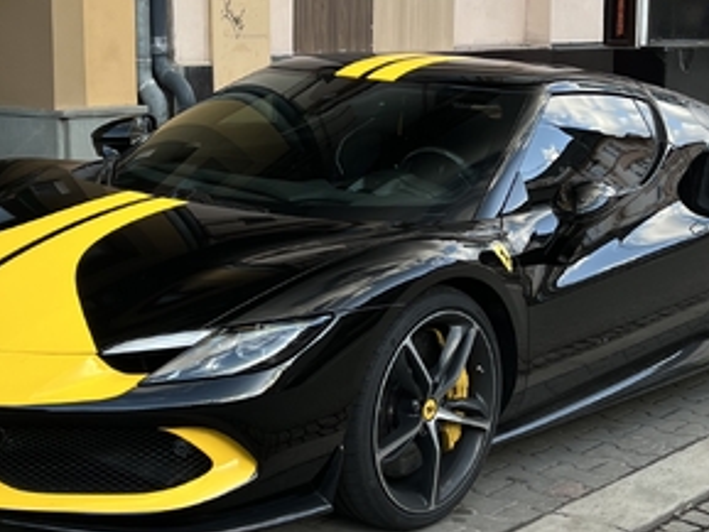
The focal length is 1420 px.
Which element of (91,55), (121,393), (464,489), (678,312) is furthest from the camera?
(91,55)

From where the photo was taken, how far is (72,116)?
8563 mm

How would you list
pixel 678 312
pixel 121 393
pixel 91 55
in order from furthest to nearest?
pixel 91 55
pixel 678 312
pixel 121 393

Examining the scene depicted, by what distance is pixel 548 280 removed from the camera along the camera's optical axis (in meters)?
4.55

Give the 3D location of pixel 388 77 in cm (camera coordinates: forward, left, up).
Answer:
(511, -12, 68)

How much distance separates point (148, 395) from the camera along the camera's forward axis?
3.52m

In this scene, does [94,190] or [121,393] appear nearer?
[121,393]

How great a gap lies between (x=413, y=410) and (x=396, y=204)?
0.73 metres

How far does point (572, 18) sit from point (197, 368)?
33.5 feet

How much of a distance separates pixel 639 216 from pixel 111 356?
2198 millimetres

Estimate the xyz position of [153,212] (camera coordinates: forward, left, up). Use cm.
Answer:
(444, 63, 17)

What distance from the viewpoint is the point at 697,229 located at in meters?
5.27

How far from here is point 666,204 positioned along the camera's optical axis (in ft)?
17.0

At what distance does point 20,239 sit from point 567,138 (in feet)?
6.27

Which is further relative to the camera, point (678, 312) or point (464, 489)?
point (678, 312)

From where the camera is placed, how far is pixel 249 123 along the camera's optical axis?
511 cm

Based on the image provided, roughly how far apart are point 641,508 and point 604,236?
0.92 meters

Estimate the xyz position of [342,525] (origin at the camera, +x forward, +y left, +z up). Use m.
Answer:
(4.26, 0.04, -0.78)

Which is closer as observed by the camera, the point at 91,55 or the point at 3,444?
the point at 3,444

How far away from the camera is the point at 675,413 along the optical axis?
565 cm

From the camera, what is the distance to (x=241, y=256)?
3993mm

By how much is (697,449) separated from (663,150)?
1.12 metres

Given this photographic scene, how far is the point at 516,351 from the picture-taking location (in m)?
4.44
